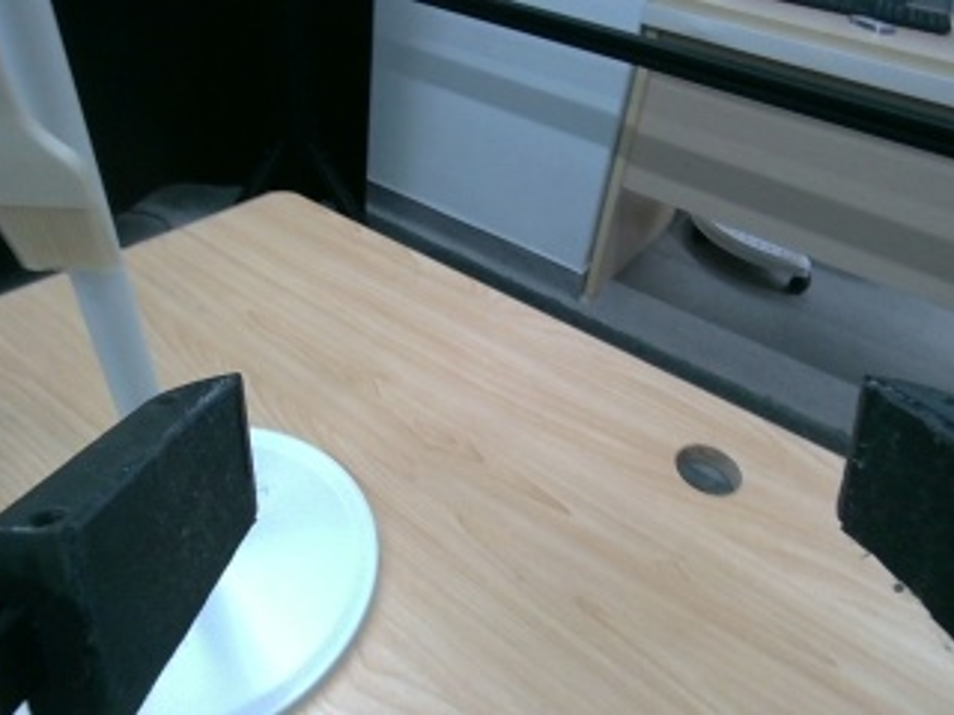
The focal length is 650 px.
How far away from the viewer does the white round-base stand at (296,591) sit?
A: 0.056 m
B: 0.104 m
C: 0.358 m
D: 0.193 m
C
